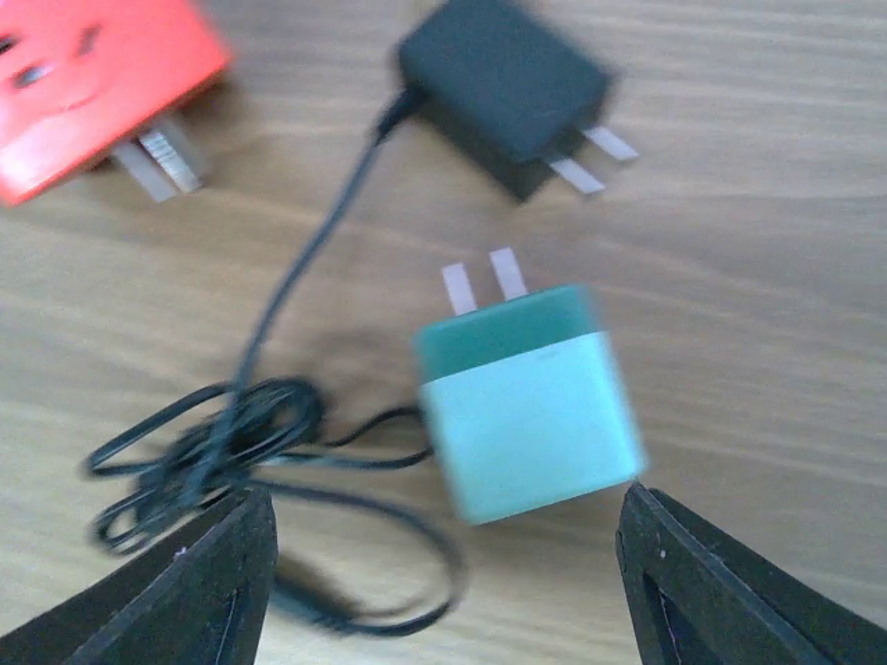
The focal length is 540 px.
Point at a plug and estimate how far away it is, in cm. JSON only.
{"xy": [524, 402], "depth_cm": 11.4}
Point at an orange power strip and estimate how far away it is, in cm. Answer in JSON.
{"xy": [93, 69], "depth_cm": 11.4}
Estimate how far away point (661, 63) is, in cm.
16.1
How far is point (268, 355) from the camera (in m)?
0.15
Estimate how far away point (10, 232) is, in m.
0.17
